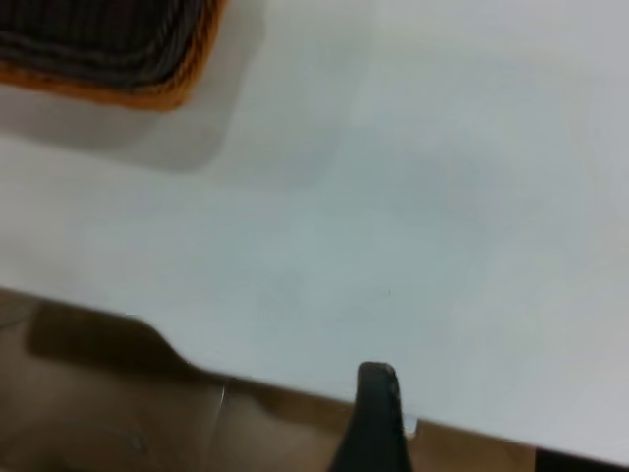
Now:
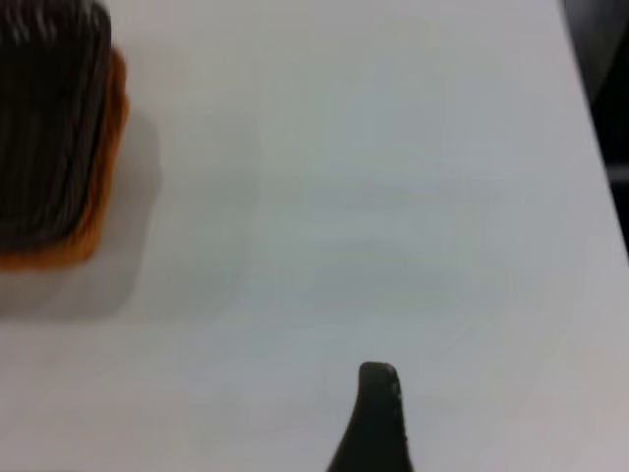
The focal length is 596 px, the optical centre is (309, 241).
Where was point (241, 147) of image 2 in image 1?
[357, 19]
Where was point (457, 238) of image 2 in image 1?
[571, 171]
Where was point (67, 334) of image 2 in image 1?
[146, 183]
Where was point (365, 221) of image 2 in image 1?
[473, 131]
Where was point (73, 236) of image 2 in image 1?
[168, 84]
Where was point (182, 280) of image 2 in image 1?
[268, 154]
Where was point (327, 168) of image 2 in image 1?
[446, 62]
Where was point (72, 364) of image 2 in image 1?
[147, 214]
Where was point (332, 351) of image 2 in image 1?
[407, 261]
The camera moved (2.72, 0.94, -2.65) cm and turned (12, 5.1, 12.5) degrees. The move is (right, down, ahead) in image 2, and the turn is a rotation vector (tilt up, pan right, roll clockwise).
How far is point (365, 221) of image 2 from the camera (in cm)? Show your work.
In image 1: (473, 131)
Lens distortion: small
With the camera's turn undone = (473, 131) rotated by (-12, -5.1, -12.5) degrees = (401, 231)
Disparity in x = 401 − 365 = 36 px
Pixels from centre = 401 − 309 = 92 px
Depth = (focal length × move right − pixels from centre × move ahead) / disparity = (596 × 2.72 − 92 × (-2.65)) / 36 = (1621.12 − (-243.8)) / 36 = 1864.92 / 36 = 51.8 cm
